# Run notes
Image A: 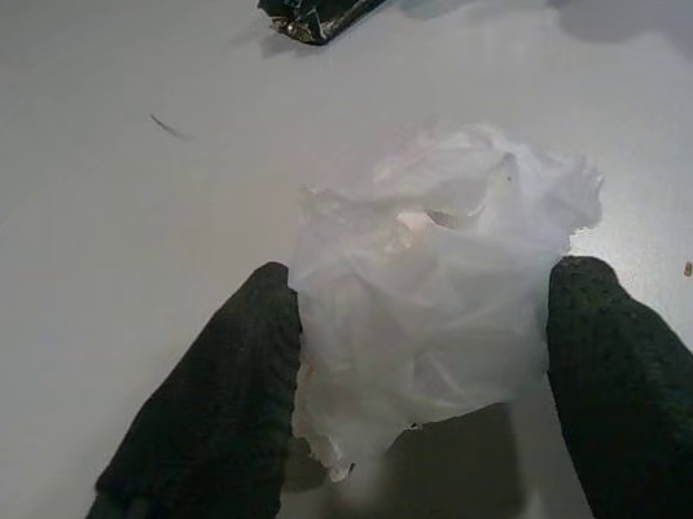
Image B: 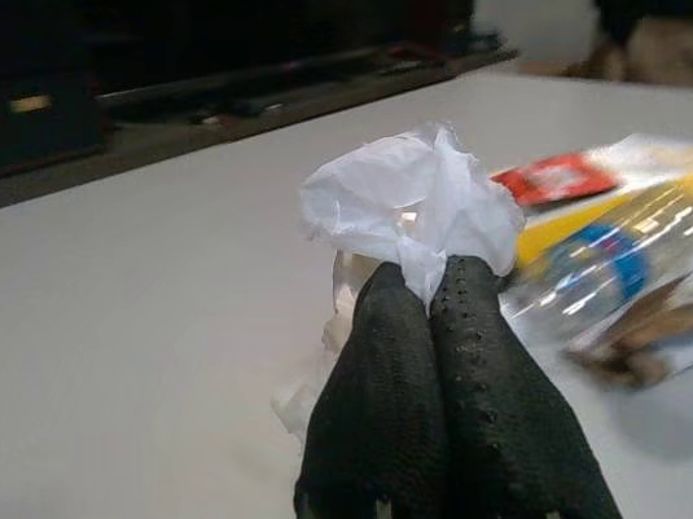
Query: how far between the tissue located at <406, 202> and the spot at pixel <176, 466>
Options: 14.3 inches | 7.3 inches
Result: 7.3 inches
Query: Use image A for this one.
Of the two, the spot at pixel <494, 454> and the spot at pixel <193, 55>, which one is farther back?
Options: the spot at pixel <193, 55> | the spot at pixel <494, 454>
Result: the spot at pixel <193, 55>
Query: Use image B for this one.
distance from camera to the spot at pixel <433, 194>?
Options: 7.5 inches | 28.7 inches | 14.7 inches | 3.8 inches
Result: 3.8 inches
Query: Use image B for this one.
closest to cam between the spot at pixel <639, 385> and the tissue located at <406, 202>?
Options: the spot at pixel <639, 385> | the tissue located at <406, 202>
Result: the tissue located at <406, 202>
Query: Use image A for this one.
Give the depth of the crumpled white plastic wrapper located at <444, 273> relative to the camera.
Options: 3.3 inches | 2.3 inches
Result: 3.3 inches
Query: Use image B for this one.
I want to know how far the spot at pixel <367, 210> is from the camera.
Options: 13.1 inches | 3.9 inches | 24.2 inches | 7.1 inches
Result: 3.9 inches
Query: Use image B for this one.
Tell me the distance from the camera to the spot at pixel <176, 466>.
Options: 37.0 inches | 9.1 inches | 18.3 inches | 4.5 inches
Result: 9.1 inches
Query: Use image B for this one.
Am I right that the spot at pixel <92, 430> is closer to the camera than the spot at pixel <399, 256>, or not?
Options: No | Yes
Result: No
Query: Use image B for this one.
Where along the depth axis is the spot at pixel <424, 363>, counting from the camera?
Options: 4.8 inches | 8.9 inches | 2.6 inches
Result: 2.6 inches
